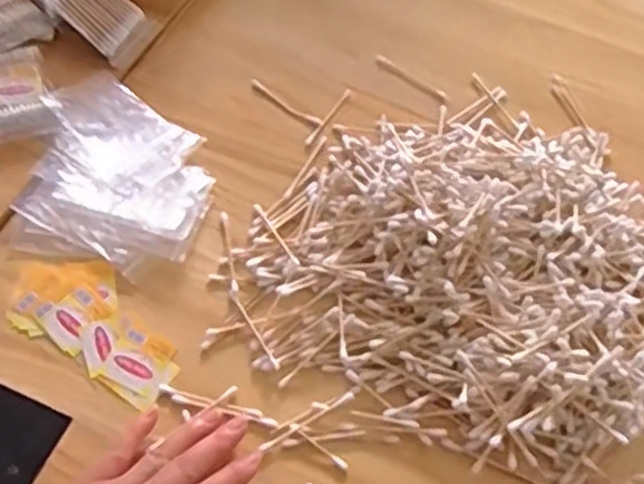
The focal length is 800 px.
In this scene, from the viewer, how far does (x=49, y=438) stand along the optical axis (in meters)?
0.516

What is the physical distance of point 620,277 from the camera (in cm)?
59.4

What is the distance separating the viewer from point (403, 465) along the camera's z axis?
52.7 centimetres

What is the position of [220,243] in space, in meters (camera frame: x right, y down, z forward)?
(-0.077, 0.001, 0.598)

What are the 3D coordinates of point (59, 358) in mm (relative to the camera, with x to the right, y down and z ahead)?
(-181, 80, 546)

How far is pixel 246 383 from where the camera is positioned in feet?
1.789

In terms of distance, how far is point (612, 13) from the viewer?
0.750 metres

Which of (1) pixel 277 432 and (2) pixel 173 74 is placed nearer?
(1) pixel 277 432

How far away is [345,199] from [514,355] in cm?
16.7

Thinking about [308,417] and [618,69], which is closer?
[308,417]

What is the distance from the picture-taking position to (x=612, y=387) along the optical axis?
1.773ft

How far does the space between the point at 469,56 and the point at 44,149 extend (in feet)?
1.251

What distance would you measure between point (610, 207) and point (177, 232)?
1.037ft

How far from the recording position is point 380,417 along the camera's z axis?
1.768 ft

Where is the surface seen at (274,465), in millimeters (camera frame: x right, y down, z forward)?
(-31, 143, 518)

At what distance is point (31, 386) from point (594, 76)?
539 mm

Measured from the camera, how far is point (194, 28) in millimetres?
723

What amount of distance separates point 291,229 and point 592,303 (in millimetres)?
218

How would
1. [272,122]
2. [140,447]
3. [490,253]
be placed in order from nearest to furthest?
1. [140,447]
2. [490,253]
3. [272,122]

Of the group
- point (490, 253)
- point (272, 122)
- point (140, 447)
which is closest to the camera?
point (140, 447)

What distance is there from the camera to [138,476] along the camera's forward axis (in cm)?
48.2

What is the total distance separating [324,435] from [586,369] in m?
0.172

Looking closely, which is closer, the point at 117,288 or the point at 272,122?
the point at 117,288
